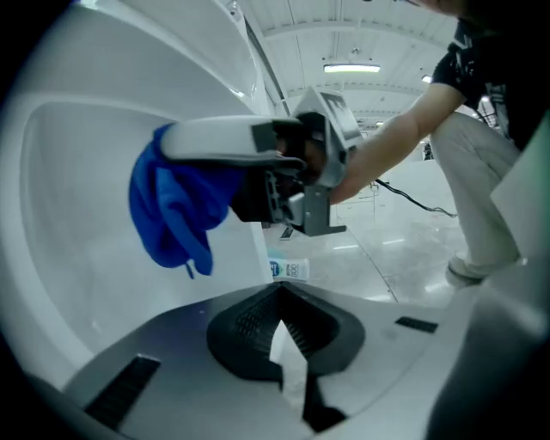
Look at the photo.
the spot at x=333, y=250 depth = 50 centimetres.
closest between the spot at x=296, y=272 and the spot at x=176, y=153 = The spot at x=176, y=153.
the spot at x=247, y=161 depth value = 9 centimetres.
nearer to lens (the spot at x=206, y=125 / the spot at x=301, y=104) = The spot at x=206, y=125.
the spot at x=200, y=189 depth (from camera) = 10 centimetres.
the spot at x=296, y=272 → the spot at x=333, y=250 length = 23 centimetres.
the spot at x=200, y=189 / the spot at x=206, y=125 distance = 5 centimetres.
